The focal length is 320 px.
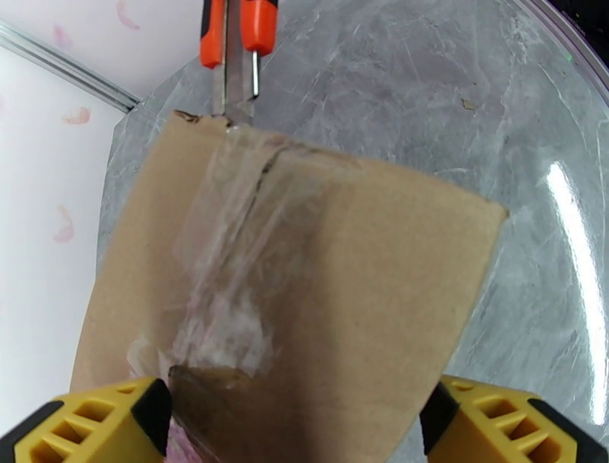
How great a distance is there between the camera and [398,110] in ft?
0.823

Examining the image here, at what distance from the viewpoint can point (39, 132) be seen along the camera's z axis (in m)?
0.395

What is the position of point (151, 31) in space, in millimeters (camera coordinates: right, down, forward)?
(-269, -381, 443)

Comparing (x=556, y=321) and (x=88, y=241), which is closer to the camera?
(x=556, y=321)

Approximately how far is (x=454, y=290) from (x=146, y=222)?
4.13 inches

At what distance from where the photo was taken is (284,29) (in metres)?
0.362

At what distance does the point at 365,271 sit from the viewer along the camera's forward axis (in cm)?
7.4

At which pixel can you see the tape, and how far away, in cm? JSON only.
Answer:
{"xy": [228, 228], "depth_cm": 9.3}

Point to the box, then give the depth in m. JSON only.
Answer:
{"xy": [320, 290], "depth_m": 0.078}

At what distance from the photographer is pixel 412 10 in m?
0.269

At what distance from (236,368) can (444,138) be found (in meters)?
0.227

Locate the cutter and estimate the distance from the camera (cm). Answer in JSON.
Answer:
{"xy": [236, 45], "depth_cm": 9.7}

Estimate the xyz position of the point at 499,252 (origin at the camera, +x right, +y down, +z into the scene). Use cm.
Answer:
(14.0, 1.0, 18.7)

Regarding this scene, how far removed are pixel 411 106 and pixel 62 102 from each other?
0.612 m

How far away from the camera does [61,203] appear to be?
0.421 m

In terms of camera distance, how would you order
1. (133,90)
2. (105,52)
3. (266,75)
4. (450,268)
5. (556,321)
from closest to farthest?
(450,268), (556,321), (266,75), (105,52), (133,90)

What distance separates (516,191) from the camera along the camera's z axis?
0.188m

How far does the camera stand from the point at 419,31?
0.257 m

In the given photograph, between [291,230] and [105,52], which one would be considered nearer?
[291,230]

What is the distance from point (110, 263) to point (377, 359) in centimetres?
11.2
